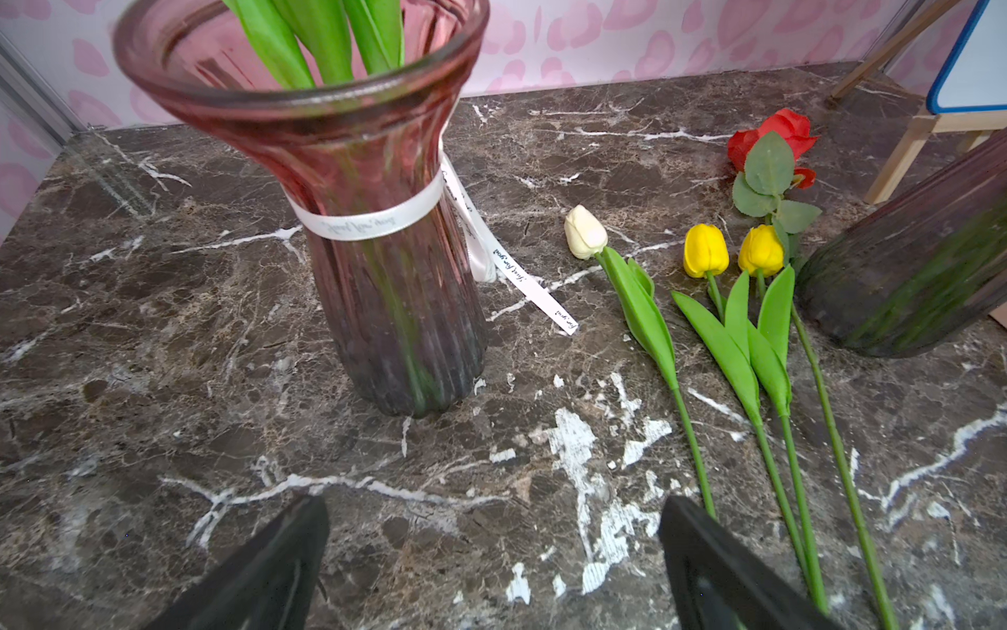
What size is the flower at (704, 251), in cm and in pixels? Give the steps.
Actual span ≈ 4.1 cm
Endpoints: (700, 224), (708, 271)
Span in pixels = √((708 - 700)² + (271 - 224)²) = 48 px
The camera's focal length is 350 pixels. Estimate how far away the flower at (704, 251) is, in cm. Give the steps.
Distance = focal length · actual span / span in pixels = 350 · 4.1 / 48 = 29.9 cm
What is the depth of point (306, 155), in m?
0.091
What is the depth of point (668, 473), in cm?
24.3
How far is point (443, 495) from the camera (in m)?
0.233
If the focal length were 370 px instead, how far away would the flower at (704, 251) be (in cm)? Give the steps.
Distance = focal length · actual span / span in pixels = 370 · 4.1 / 48 = 31.6 cm
